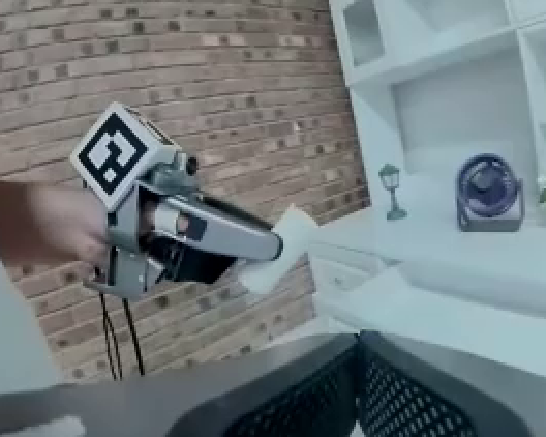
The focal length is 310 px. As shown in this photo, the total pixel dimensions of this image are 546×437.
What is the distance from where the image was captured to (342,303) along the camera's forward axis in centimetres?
62.2

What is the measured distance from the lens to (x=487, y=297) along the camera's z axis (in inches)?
22.86

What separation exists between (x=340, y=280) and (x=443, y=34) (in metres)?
0.98

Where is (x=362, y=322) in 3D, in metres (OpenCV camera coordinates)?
(0.160, 0.197, 0.558)

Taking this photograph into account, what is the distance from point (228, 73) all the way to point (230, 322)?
0.89 metres

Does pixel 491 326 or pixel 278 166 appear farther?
pixel 278 166

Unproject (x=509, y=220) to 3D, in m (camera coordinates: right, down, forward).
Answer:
(0.558, 0.018, 0.605)

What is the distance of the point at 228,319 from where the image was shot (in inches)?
45.26

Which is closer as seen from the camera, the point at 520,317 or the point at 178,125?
the point at 520,317

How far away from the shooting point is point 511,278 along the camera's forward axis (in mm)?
453

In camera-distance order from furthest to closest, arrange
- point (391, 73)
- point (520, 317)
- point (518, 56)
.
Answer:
point (391, 73), point (518, 56), point (520, 317)

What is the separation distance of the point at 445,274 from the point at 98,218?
2.207ft

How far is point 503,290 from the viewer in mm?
538

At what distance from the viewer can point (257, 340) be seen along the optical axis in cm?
120.2

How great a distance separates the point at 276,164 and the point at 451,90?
0.75m

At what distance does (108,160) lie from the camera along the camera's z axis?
0.819ft

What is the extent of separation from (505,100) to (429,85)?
336mm

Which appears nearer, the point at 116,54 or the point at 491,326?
the point at 491,326

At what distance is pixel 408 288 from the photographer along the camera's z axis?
0.77 metres

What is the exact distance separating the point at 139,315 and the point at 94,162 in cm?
88.8

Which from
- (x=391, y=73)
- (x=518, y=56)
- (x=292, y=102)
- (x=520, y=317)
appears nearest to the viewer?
(x=520, y=317)

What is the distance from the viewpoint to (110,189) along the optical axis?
248 millimetres

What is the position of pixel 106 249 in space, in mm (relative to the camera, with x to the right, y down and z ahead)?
(-151, 29, 285)
